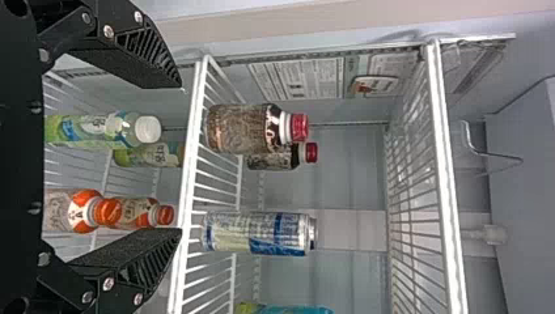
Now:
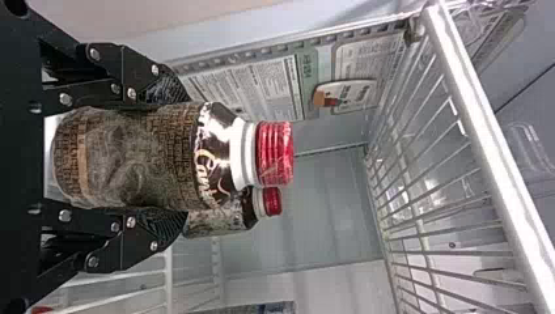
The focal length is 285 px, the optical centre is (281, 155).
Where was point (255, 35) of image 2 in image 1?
[321, 45]
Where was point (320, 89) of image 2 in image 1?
[357, 80]
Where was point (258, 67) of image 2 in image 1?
[318, 61]
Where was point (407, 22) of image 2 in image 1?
[419, 48]
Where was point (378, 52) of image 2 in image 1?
[401, 61]
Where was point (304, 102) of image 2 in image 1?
[345, 86]
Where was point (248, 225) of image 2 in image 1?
[293, 166]
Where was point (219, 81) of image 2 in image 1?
[291, 67]
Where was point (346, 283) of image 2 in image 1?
[354, 222]
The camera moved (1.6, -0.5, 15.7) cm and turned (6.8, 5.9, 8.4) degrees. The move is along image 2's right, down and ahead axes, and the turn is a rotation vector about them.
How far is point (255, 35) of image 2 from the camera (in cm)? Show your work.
Same point in image 1: (321, 45)
Lens distortion: small
Without the rotation = (321, 45) rotated by (-6.8, -5.9, -8.4) degrees = (277, 80)
Shift in y = 80 - 35 = 45 px
Pixels from centre = 80 - 155 = -75 px
Depth = (focal length * move down - pixels from centre * move ahead) / shift = (285 * (-0.5) - (-75) * 15.7) / 45 = (-142.5 - (-1177.5)) / 45 = 1035 / 45 = 23.0 cm
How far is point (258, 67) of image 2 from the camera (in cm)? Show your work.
Same point in image 1: (318, 61)
Lens distortion: small
Without the rotation = (318, 61) rotated by (-6.8, -5.9, -8.4) degrees = (277, 96)
Shift in y = 96 - 67 = 29 px
Pixels from centre = 96 - 155 = -59 px
Depth = (focal length * move down - pixels from centre * move ahead) / shift = (285 * (-0.5) - (-59) * 15.7) / 29 = (-142.5 - (-926.3)) / 29 = 783.8 / 29 = 27.0 cm
